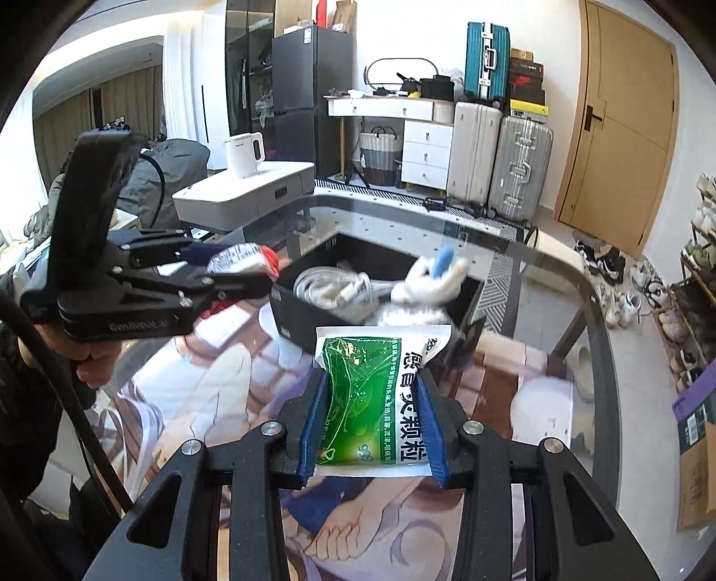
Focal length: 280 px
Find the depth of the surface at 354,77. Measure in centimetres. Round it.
178 centimetres.
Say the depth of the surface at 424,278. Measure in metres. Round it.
0.21 metres.
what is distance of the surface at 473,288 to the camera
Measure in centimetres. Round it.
26 centimetres.
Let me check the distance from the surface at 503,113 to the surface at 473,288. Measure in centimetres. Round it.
177 centimetres.
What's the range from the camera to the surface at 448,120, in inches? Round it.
57 inches.
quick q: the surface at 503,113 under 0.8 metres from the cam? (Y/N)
N.
